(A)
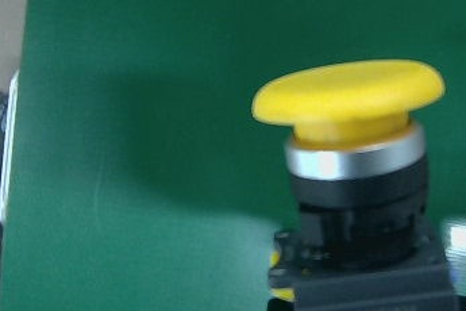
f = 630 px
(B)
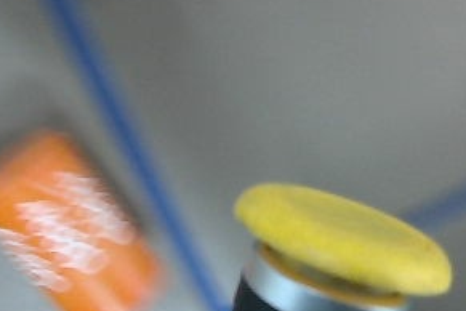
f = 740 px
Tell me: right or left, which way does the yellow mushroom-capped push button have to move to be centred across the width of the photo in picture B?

left

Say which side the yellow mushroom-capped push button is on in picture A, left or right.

right

